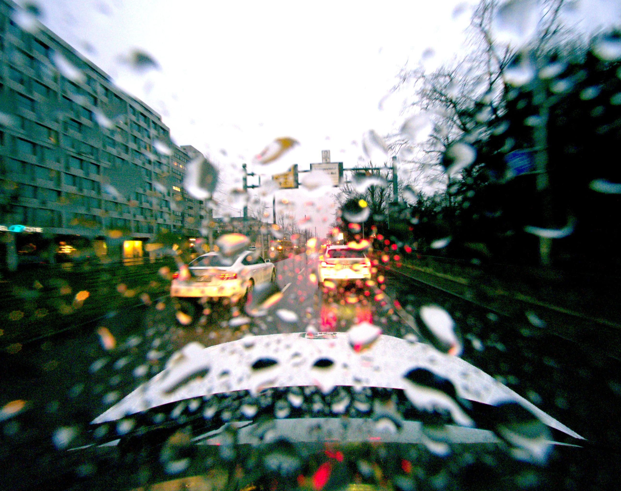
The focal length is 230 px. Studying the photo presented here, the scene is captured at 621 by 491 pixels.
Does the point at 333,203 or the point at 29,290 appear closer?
the point at 29,290

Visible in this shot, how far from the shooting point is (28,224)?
29.7 metres

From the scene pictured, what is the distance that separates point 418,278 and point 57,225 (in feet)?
153

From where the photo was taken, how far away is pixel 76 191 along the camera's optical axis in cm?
3535

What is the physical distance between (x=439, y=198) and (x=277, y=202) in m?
11.1

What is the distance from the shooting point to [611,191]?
19.4ft

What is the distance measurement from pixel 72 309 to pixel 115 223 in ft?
154

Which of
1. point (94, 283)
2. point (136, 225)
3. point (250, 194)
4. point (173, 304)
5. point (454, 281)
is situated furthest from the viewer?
point (136, 225)

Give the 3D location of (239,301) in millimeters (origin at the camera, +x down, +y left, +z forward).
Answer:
(1294, 1732, 5368)

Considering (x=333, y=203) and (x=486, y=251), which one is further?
(x=333, y=203)

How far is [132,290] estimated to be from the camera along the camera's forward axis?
7928mm

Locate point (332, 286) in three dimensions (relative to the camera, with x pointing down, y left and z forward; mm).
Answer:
(1265, -552, 7068)

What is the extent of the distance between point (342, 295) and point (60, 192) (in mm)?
46374

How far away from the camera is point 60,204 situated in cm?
3306

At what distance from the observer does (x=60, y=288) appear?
838 cm

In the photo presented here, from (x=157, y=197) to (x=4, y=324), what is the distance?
189ft

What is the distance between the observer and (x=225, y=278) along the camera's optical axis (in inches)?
198

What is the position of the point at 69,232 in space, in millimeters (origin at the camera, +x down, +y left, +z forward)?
(-1634, 35974, 34104)

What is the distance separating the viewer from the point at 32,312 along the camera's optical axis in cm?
544

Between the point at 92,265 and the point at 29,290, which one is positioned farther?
the point at 92,265

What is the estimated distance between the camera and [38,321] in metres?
4.72

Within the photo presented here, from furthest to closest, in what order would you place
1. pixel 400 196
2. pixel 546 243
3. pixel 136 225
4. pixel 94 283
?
pixel 136 225
pixel 400 196
pixel 94 283
pixel 546 243

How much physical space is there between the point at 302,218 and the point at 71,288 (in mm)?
12213
